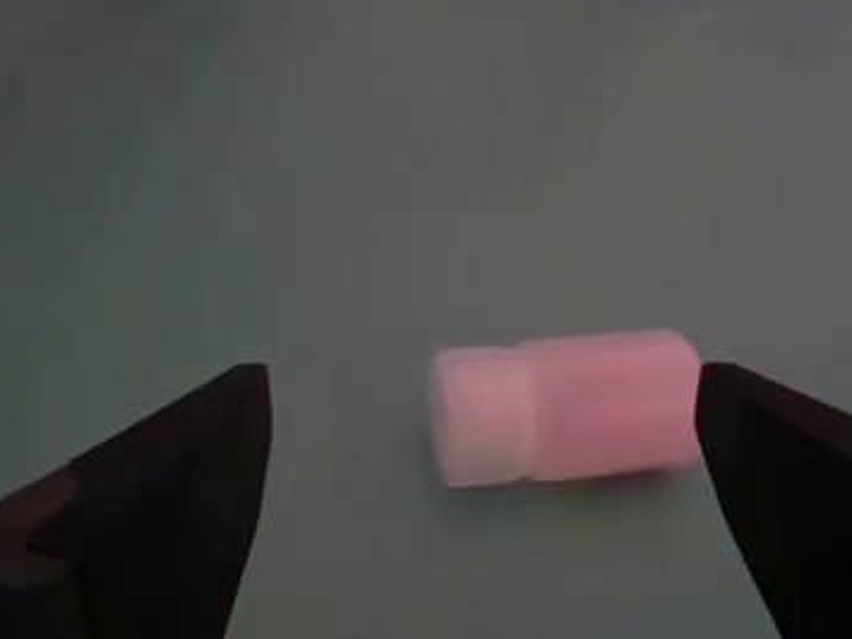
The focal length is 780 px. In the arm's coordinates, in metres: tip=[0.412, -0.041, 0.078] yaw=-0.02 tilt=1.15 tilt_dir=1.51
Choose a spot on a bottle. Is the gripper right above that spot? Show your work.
Bottle: pixel (567, 407)
Going straight down, the gripper lands at: (425, 626)
Error right in the image ≈ 0.029 m
Error up in the image ≈ 0.039 m
Image right, in the arm's axes = (cos(yaw), sin(yaw)) = (cos(-0.02), sin(-0.02)) = (1.000, -0.020)
Image up, in the arm's axes = (-sin(yaw), cos(yaw)) = (0.020, 1.000)
Move = error right × image right + error up × image up = 0.029 × (1.000, -0.020) + 0.039 × (0.020, 1.000) = (0.030, 0.038) m
Target = tip + move = (0.412, -0.041) + (0.030, 0.038) = (0.442, -0.003) m
Length of the move = √(0.030² + 0.038²) = 0.048 m
Lined up (within 0.02 m)? 0.048 ≥ 0.02, so no
